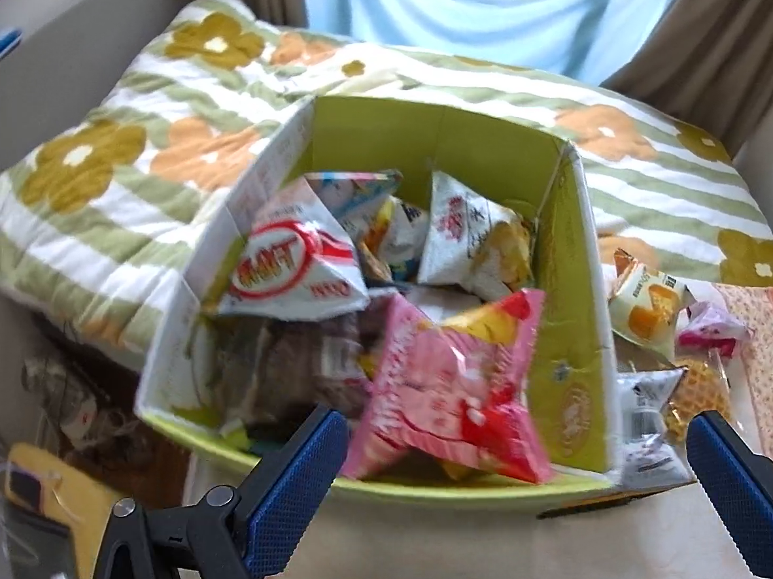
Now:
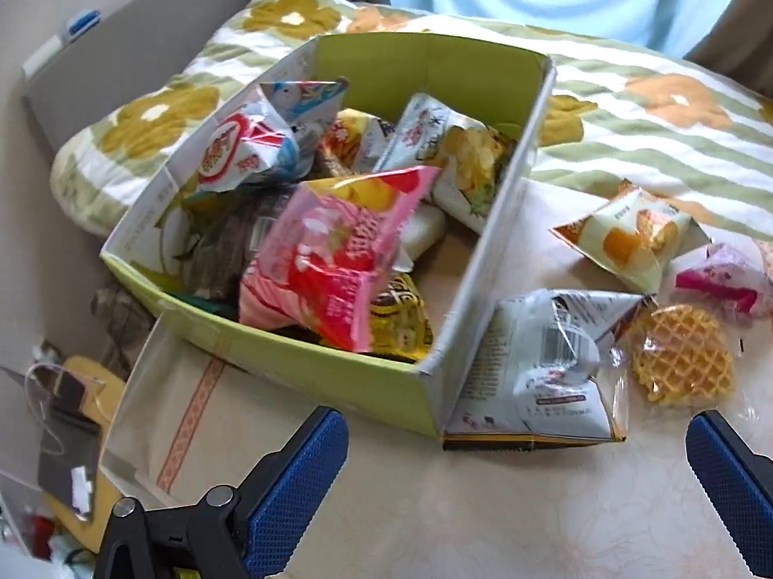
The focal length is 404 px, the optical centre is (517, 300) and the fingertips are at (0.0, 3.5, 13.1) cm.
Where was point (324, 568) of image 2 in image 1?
out of view
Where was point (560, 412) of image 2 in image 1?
[656, 473]
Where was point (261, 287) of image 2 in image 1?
[415, 441]
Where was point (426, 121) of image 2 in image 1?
[466, 213]
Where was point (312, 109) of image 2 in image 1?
[360, 205]
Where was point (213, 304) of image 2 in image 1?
[263, 431]
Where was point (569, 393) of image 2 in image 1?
[661, 458]
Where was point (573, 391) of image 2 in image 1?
[662, 456]
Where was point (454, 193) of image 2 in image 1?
[497, 285]
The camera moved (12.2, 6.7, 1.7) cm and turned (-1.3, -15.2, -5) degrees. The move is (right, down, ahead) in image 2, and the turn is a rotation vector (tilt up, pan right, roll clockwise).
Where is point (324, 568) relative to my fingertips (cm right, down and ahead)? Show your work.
Same point in image 1: out of view, so can't triangulate
Depth ≈ 18.7 cm
Right of the camera ≈ -12.0 cm
Down from the camera ≈ 16.7 cm
From the fingertips = (right, down, depth) - fingertips = (-12.0, 16.7, 18.7) - (0.0, 3.5, 13.1) = (-12.0, 13.2, 5.6) cm
Would closing now pinch that exact spot? no
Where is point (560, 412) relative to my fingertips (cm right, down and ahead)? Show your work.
Same point in image 1: (656, 473)
Lens distortion: too large to triangulate
Depth ≈ 20.6 cm
Right of the camera ≈ 2.3 cm
Down from the camera ≈ 5.9 cm
From the fingertips = (right, down, depth) - fingertips = (2.3, 5.9, 20.6) - (0.0, 3.5, 13.1) = (2.3, 2.4, 7.5) cm
Would closing now pinch that exact spot? no
